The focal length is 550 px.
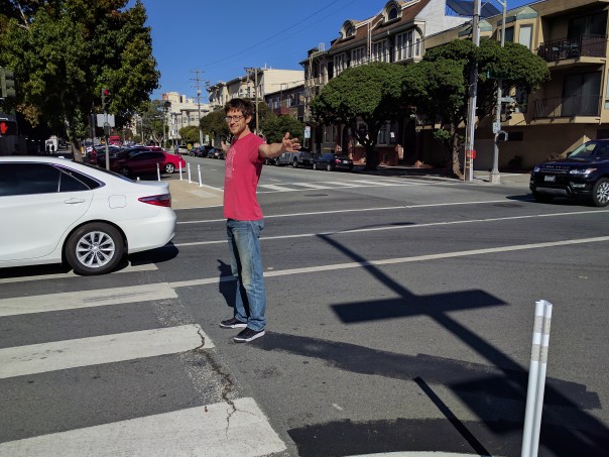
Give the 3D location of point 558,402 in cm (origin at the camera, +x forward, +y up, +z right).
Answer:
(375, -117, 171)

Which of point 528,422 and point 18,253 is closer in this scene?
point 528,422

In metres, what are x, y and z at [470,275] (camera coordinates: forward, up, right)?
(7.16, -0.61, 2.14)

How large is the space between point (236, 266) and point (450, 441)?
2.46 m

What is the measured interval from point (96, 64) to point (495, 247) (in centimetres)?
2058

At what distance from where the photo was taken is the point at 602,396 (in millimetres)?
3810

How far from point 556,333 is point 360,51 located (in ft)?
165

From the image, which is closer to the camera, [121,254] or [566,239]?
[121,254]

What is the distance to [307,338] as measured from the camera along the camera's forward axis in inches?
191

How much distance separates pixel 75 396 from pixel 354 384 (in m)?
1.96

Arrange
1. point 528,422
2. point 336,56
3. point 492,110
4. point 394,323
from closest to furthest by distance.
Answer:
point 528,422 → point 394,323 → point 492,110 → point 336,56

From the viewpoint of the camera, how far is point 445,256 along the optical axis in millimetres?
8402

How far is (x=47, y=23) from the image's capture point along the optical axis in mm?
20863

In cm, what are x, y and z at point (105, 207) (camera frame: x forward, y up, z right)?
(706, 27, -258)

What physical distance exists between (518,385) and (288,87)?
79.2m

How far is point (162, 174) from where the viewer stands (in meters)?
31.8

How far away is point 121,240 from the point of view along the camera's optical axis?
7242mm

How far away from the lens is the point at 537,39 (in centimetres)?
3278

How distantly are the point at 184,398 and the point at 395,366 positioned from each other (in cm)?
163

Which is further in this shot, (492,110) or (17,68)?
(492,110)

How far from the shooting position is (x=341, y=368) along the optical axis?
13.9ft

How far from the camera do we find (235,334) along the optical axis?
4.96 meters

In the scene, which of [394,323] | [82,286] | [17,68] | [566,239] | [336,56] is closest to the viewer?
[394,323]
